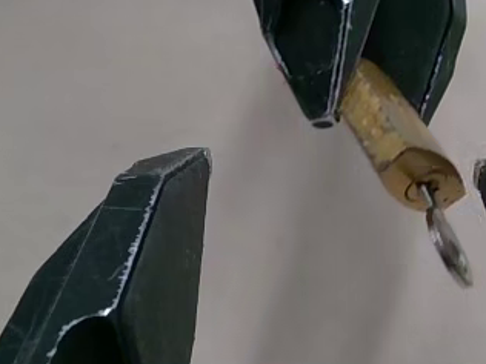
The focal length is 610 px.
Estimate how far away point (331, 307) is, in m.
0.190
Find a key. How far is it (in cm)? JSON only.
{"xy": [399, 145], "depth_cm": 10.5}
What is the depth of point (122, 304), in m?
0.062
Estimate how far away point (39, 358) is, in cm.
5.8
